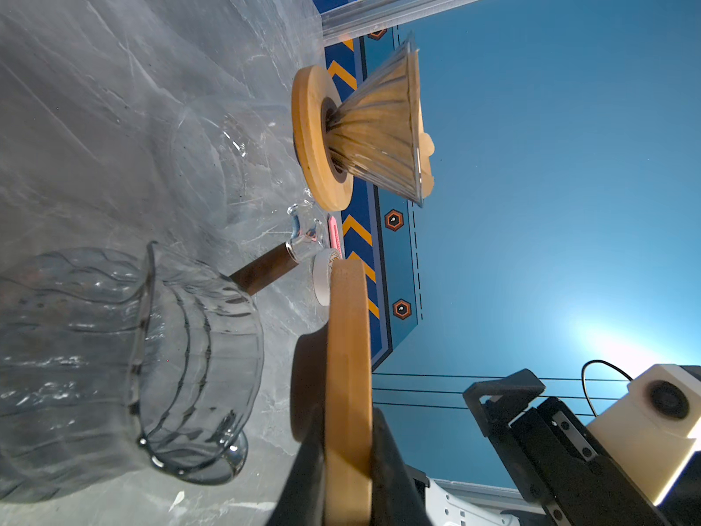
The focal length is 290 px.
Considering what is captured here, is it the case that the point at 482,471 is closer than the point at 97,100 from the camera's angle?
No

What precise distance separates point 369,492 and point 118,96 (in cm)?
25.0

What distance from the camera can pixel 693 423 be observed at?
0.179 meters

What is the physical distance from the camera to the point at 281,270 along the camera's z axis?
8.98 inches

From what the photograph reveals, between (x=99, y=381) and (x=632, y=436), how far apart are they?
0.312 m

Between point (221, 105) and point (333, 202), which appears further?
point (221, 105)

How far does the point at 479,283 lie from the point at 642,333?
315mm

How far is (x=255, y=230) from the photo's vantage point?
1.082 ft

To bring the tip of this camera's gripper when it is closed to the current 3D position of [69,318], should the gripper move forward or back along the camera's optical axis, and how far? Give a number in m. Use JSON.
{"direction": "forward", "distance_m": 0.020}

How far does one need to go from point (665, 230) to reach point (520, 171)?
0.276m

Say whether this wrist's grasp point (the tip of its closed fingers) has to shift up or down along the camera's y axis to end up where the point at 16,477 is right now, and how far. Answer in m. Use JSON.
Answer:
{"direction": "down", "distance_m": 0.028}

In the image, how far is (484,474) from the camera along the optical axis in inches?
27.73

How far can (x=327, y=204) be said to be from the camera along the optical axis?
8.63 inches

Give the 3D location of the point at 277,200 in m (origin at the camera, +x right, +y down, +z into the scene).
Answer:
(-0.096, -0.076, 0.379)

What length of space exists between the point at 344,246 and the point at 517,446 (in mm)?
471

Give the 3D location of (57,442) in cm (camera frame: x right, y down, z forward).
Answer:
(-10.7, 6.1, 10.7)

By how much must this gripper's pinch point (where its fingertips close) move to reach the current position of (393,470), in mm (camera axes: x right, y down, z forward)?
(11, -5, -27)

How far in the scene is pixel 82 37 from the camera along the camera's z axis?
172 mm

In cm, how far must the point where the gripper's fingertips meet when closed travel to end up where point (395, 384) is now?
68.7

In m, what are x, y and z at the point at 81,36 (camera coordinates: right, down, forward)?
(-0.160, -0.127, 0.171)

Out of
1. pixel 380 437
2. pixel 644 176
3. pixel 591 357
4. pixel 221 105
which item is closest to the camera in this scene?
pixel 380 437

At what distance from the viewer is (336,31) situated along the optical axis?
64.4 cm

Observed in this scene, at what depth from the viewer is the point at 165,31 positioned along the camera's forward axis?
0.229 m

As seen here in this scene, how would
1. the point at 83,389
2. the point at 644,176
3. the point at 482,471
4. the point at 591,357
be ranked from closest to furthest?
1. the point at 83,389
2. the point at 644,176
3. the point at 591,357
4. the point at 482,471

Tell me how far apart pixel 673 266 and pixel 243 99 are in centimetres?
79.3

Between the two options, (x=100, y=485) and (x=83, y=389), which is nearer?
(x=83, y=389)

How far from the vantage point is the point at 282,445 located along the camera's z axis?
0.358 meters
